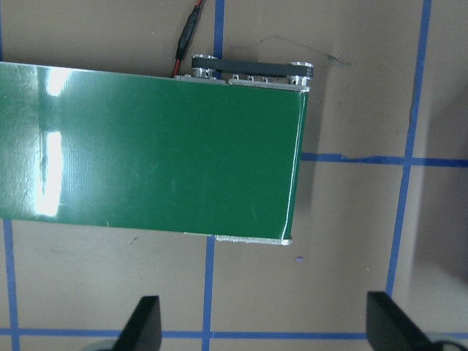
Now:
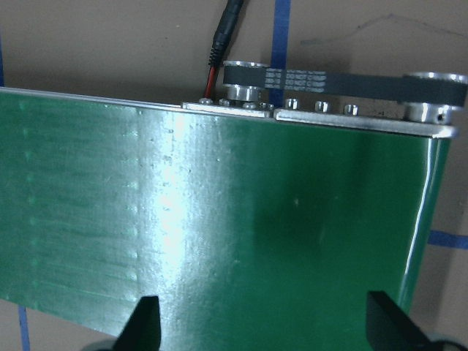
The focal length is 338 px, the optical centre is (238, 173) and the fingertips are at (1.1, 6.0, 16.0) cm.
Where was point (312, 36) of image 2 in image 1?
[236, 44]
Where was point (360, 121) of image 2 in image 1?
[269, 84]
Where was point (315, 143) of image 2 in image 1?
[249, 95]
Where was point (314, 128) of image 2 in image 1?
[248, 88]
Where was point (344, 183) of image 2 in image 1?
[262, 115]
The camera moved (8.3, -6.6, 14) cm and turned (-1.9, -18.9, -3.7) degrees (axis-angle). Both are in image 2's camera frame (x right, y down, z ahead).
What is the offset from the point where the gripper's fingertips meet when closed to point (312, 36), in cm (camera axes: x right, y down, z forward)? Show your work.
Same point in image 1: (236, 44)
Lens distortion: small
Corrected for the turn = (236, 44) rotated by (1.9, 18.9, 3.7) degrees = (362, 27)
Disparity in x = 362 - 312 = 50 px
Pixels from centre = 362 - 238 = 124 px
Depth = (focal length · move right - pixels from centre · move ahead) / disparity = (338 · 8.3 - 124 · 14) / 50 = (2805.4 - 1736) / 50 = 1069.4 / 50 = 21.4 cm
Right of the camera = (x - centre x) · depth / focal length = (312 - 238) · 21.4 / 338 = 4.7 cm
Down from the camera = (y - centre y) · depth / focal length = (36 - 173) · 21.4 / 338 = -8.7 cm
From the fingertips = (right, down, depth) - fingertips = (4.7, -8.7, 21.4) - (1.1, 6.0, 16.0) = (3.6, -14.7, 5.4) cm
Would closing now pinch that exact spot? no
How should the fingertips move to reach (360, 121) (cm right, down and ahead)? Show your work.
Same point in image 1: (269, 84)
Lens distortion: small
Corrected for the turn = (269, 84) rotated by (1.9, 18.9, 3.7) degrees = (397, 69)
Disparity in y = 69 - 121 = -52 px
Pixels from centre = 69 - 173 = -104 px
Depth = (focal length · move down - pixels from centre · move ahead) / disparity = (338 · (-6.6) - (-104) · 14) / (-52) = (-2230.8 - (-1456)) / (-52) = -774.8 / (-52) = 14.9 cm
Right of the camera = (x - centre x) · depth / focal length = (360 - 238) · 14.9 / 338 = 5.4 cm
Down from the camera = (y - centre y) · depth / focal length = (121 - 173) · 14.9 / 338 = -2.3 cm
From the fingertips = (right, down, depth) - fingertips = (5.4, -2.3, 14.9) - (1.1, 6.0, 16.0) = (4.3, -8.3, -1.1) cm
Would closing now pinch that exact spot? no
